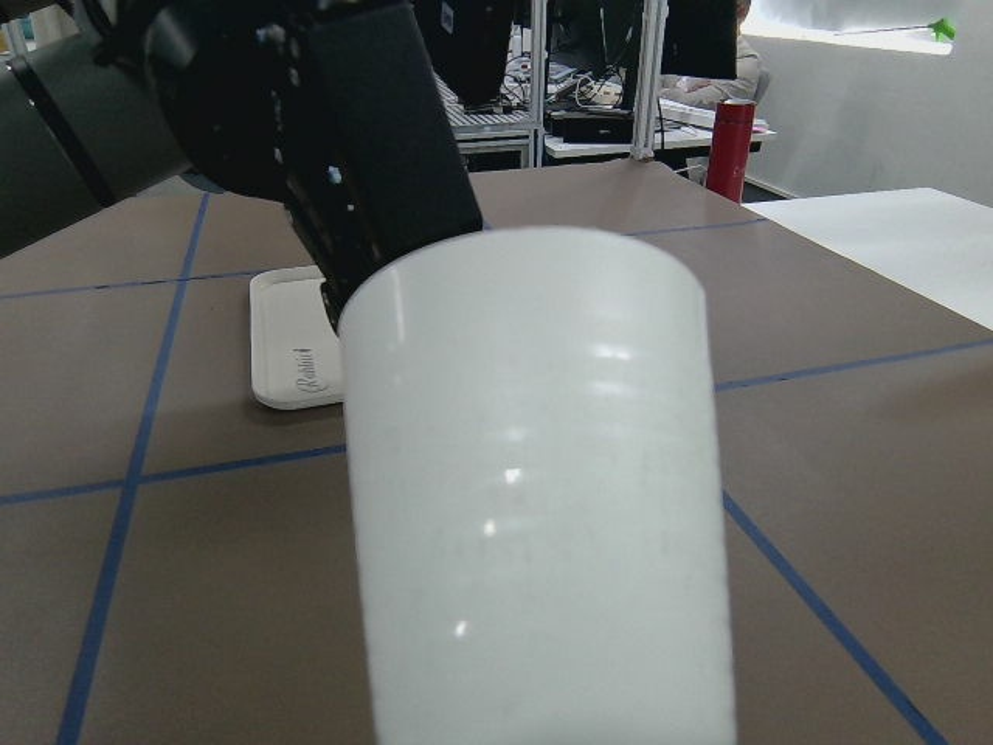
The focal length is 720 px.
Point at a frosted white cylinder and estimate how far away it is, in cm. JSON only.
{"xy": [529, 387], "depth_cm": 11.9}
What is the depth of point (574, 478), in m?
0.116
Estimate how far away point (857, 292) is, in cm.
80.6
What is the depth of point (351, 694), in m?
0.363
